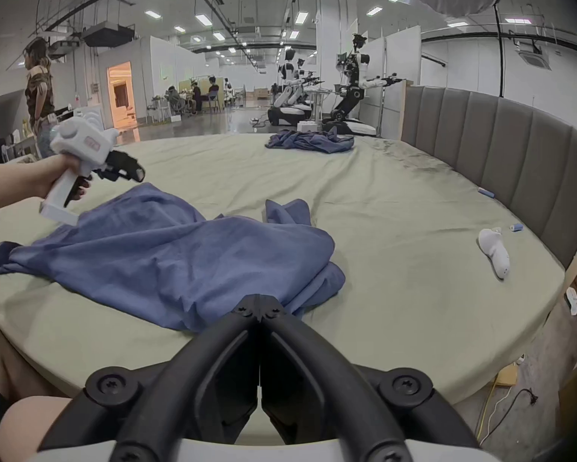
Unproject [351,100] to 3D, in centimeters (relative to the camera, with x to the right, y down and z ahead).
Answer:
(84.9, -160.8, 230.5)

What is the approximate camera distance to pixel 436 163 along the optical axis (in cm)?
75.4

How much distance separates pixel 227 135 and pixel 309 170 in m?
0.612

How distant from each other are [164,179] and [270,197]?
317 millimetres

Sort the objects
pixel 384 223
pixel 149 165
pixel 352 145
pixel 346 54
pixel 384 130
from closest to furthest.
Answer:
pixel 384 223
pixel 149 165
pixel 352 145
pixel 346 54
pixel 384 130

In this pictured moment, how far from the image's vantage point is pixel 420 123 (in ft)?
2.984

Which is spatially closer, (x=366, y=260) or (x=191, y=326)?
(x=191, y=326)

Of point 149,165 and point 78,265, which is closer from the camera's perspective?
point 78,265

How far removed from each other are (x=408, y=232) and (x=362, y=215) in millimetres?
98

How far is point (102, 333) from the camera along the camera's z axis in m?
0.164

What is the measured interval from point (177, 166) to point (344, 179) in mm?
511

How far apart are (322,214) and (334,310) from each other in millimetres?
207

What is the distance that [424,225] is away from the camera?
0.390 metres

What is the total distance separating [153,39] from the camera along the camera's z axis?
12.739 feet

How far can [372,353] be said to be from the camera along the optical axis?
0.194m

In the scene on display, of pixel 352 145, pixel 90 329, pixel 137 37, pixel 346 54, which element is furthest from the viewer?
pixel 137 37

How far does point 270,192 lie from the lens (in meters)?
0.464

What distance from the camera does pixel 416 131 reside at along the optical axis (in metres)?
0.953

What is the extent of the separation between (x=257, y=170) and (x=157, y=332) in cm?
48.4

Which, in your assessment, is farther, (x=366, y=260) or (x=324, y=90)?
(x=324, y=90)

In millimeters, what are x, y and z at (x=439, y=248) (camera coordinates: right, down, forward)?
(276, 38, 333)

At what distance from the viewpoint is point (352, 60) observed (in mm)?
1966

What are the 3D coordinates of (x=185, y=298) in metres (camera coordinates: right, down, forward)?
(-0.097, 0.068, 0.185)
